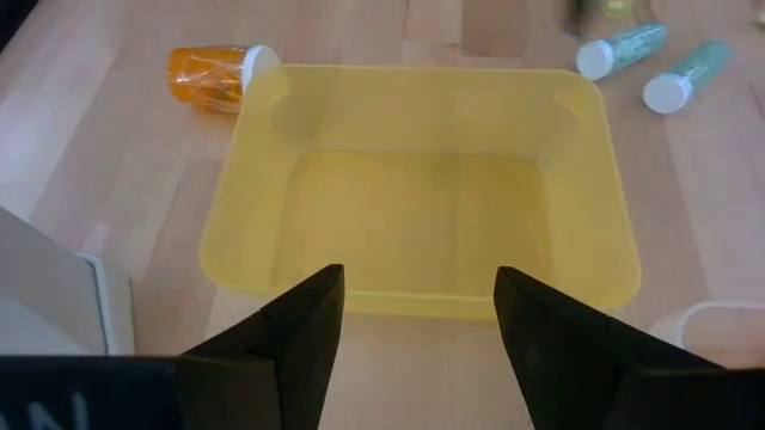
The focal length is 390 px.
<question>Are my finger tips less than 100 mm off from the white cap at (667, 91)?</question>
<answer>No</answer>
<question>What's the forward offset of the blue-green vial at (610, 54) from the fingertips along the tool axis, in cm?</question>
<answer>19.5</answer>
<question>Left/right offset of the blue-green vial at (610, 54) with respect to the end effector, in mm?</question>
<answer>right by 146</answer>
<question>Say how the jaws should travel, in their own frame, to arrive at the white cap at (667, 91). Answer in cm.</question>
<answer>right by 18.0 / up by 4.8 / forward by 17.8</answer>
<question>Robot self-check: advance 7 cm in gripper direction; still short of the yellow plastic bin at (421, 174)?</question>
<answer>Yes</answer>
